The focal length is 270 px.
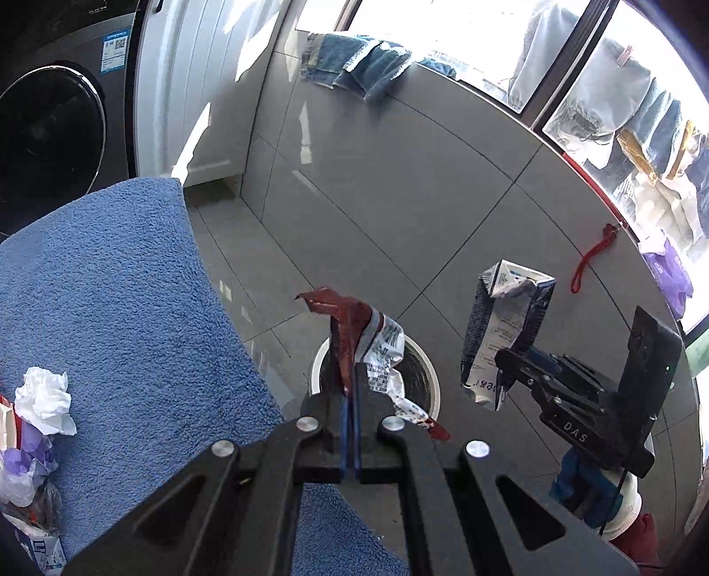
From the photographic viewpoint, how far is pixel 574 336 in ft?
1.137

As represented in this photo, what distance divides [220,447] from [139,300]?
0.190m

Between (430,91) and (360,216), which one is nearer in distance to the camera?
(430,91)

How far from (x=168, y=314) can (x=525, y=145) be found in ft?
1.606

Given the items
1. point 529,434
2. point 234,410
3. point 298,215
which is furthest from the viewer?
point 298,215

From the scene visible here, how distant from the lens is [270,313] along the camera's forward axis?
2.509ft

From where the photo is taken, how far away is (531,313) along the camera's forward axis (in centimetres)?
17.4

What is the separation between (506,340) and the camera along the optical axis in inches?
7.67

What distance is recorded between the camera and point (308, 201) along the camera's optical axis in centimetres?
71.1

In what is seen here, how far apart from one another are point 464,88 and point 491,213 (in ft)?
0.720

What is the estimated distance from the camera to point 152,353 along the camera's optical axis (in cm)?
16.5

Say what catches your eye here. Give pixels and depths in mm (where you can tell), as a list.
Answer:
- blue-towelled bench (111, 288)
- round white-rimmed trash bin (432, 377): 500 mm
- brown snack wrapper (361, 337): 145 mm
- small flattened blue carton (42, 550)
- crumpled white tissue (44, 401)

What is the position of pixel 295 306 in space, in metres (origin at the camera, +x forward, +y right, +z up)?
(0.808, -0.164, -0.024)

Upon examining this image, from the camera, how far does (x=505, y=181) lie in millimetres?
347

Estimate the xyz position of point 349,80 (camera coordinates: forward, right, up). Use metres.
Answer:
(0.416, -0.001, 0.436)

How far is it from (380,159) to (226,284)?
56.2 cm

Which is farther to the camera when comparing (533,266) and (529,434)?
(529,434)

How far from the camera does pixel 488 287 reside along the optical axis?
0.193 metres
